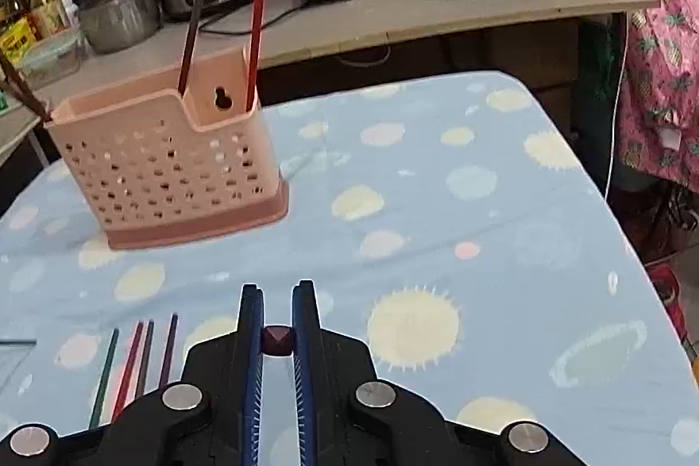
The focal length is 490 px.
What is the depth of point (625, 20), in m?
0.717
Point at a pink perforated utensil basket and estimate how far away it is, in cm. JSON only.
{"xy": [164, 167], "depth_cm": 41.2}
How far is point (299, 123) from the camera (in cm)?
58.1
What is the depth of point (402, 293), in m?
0.333
